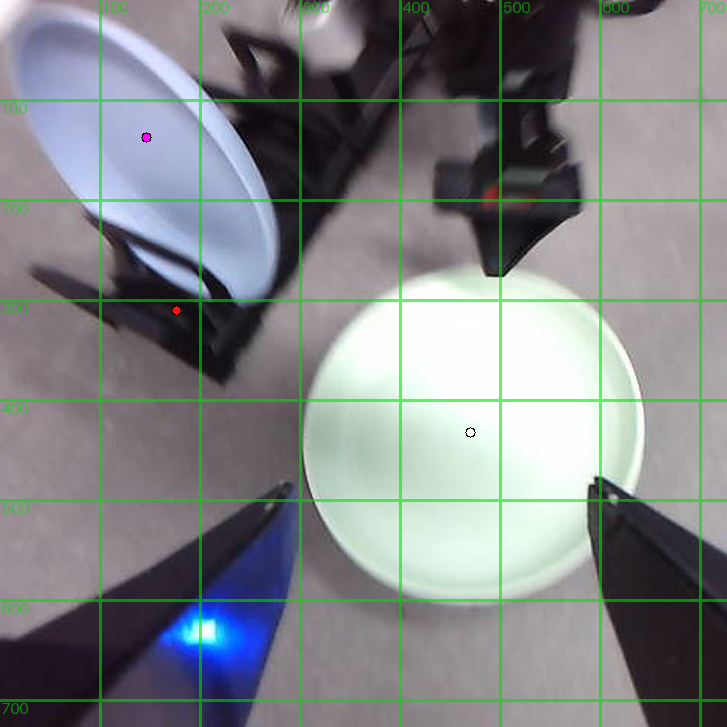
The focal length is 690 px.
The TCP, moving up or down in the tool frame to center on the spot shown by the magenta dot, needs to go 54 mm up.
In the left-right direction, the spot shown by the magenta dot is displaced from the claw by 187 mm left.
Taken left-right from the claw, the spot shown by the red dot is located 186 mm left.
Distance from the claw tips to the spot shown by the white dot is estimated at 290 mm.
